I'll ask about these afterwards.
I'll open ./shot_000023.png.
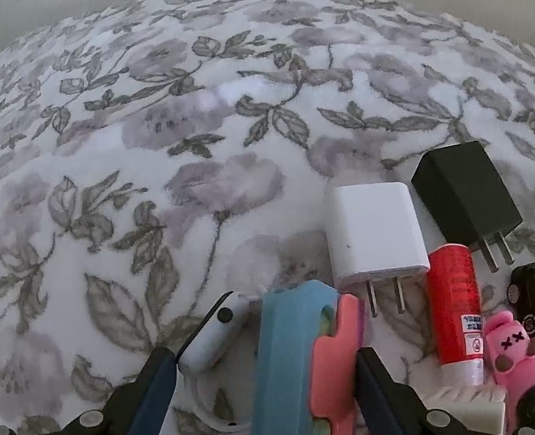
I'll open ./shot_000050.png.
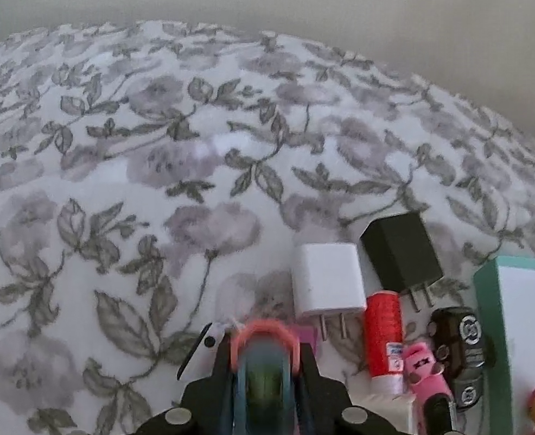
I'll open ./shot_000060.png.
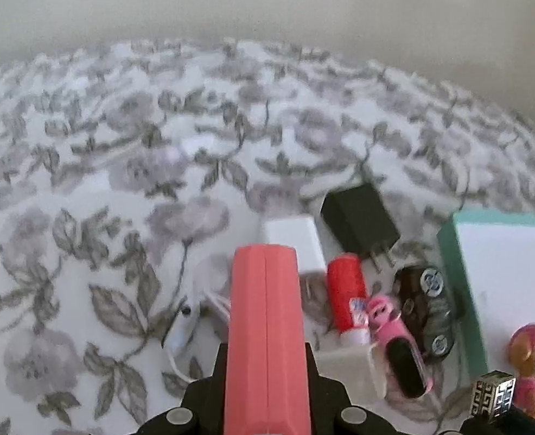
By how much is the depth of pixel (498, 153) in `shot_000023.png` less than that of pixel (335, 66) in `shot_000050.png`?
19.4 cm.
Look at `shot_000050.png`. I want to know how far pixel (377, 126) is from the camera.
31.3 cm.
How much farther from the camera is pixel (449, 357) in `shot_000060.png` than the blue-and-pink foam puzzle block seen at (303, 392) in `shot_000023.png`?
11.4 cm.
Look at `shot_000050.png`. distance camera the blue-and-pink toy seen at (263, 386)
9.3 cm.
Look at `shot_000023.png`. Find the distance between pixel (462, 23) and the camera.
29.3 cm.
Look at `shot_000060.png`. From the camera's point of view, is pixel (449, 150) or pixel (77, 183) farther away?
Pixel (449, 150).
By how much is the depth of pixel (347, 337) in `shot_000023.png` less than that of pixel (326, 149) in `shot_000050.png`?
18.2 cm.
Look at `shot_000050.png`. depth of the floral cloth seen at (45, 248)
20.8 cm.
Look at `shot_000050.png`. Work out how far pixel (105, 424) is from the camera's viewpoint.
14.8 cm.
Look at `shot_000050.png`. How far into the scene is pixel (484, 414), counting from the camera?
16.6 cm.
